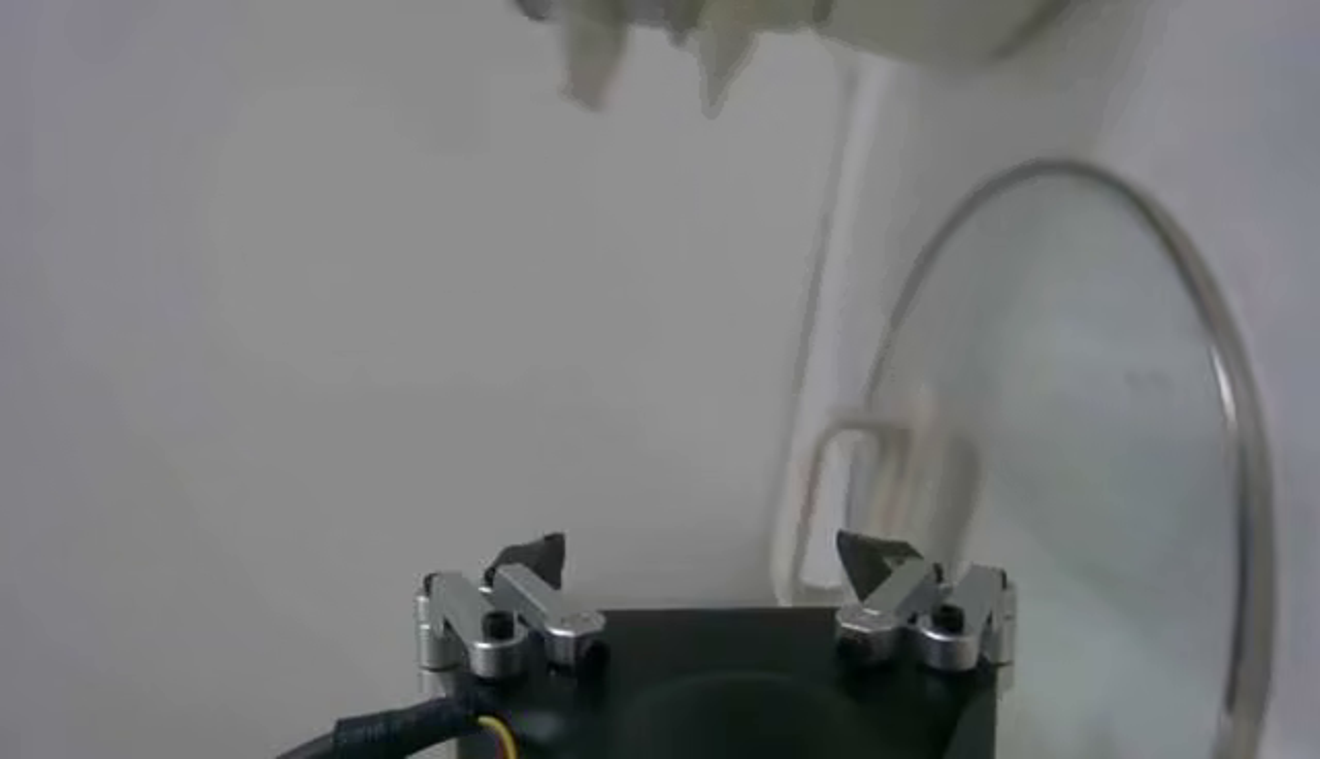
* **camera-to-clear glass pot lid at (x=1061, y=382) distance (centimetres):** 23
